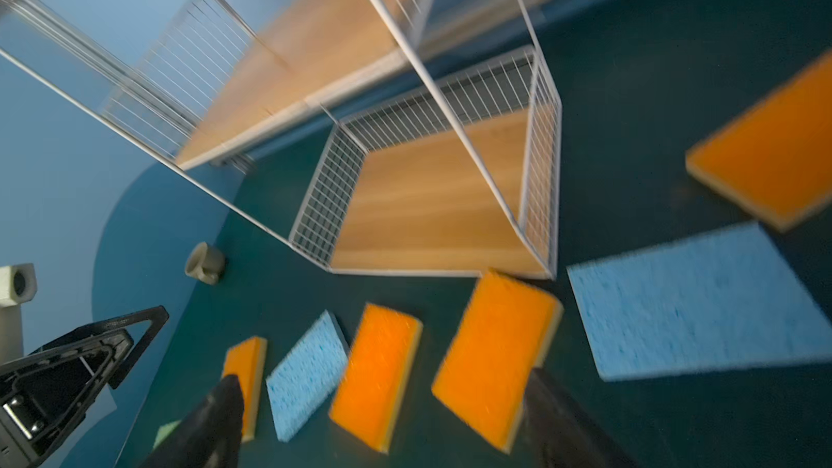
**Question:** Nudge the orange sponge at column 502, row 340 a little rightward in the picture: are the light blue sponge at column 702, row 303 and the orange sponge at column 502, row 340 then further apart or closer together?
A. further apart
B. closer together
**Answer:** B

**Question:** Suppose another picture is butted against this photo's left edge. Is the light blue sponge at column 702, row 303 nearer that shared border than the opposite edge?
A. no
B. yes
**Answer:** A

